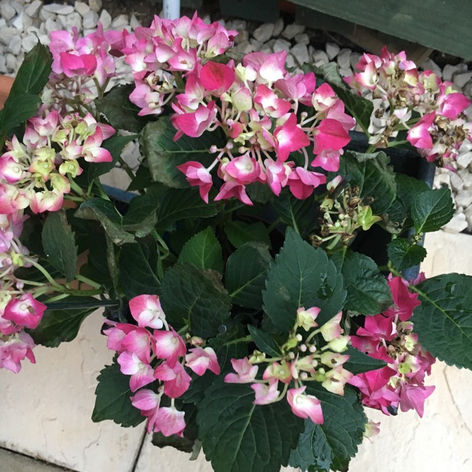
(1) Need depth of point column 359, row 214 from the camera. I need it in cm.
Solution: 63.1
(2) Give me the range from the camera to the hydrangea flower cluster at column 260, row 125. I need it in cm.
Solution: 58.2
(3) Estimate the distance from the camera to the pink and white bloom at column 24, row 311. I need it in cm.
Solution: 62.1
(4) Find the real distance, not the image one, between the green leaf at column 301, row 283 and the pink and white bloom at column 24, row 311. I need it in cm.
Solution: 23.0
